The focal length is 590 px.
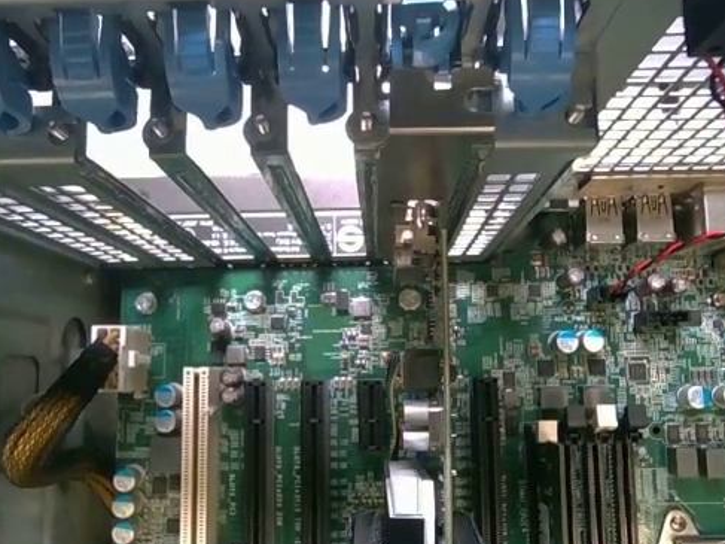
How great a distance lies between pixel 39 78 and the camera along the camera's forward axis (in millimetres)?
116

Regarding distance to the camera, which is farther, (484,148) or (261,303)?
(261,303)

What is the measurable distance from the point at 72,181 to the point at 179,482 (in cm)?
12.7

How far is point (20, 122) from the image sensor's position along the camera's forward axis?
0.375 ft

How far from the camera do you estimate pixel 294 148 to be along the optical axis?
121 millimetres

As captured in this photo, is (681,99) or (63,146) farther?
(681,99)

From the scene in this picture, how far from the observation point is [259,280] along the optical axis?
22.5 centimetres

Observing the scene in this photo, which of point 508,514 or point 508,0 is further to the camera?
point 508,514

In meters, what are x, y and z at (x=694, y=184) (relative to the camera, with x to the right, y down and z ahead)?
(0.111, -0.029, 0.196)

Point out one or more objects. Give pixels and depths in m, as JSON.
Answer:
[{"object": "case wall", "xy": [679, 109], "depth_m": 0.145}, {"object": "motherboard", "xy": [606, 391], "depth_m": 0.211}, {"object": "upright gpu", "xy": [422, 391], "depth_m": 0.155}]

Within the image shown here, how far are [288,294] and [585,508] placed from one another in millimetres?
133

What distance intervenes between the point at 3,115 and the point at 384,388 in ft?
0.473

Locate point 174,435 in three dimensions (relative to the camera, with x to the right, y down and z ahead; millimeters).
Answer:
(-69, 60, 212)

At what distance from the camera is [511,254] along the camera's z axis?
0.223 meters

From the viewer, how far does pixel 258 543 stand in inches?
8.05

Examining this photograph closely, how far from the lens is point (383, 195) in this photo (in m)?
0.144

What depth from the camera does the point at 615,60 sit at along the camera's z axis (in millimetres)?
119

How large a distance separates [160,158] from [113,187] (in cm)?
2.3
